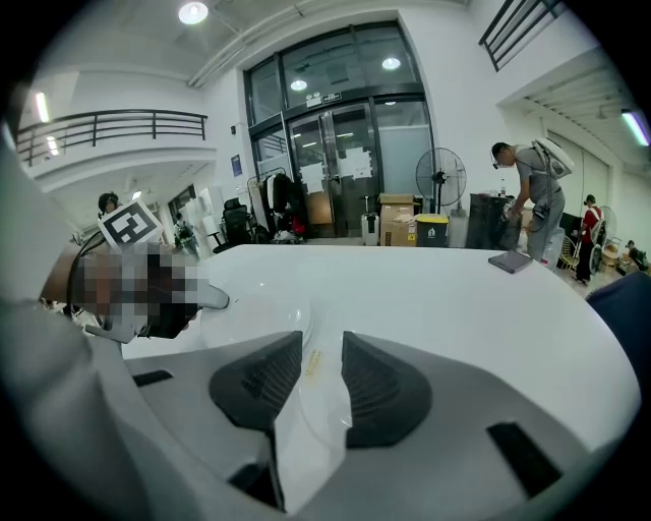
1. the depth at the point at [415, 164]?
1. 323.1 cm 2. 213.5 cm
2. 213.5 cm
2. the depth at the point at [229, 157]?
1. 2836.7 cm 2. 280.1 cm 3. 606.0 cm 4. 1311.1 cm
2. 280.1 cm
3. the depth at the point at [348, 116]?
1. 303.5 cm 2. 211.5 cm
2. 211.5 cm
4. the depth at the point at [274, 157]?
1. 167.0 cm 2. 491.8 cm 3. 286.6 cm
3. 286.6 cm
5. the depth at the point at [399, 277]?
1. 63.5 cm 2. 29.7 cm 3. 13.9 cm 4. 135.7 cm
2. 29.7 cm
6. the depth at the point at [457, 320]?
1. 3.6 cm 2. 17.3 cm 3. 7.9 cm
2. 17.3 cm
